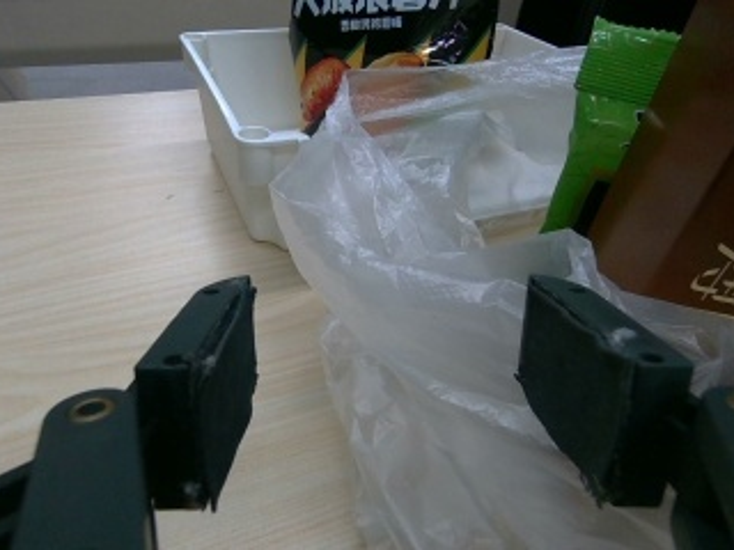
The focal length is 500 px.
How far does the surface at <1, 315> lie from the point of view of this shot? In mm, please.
~243 mm
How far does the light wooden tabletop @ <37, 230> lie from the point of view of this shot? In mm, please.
~298 mm
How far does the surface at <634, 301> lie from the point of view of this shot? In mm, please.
~134 mm
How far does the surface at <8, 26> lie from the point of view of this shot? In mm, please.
~1238 mm
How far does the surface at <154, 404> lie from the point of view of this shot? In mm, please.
~67 mm
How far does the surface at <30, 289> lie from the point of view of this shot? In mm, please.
~258 mm
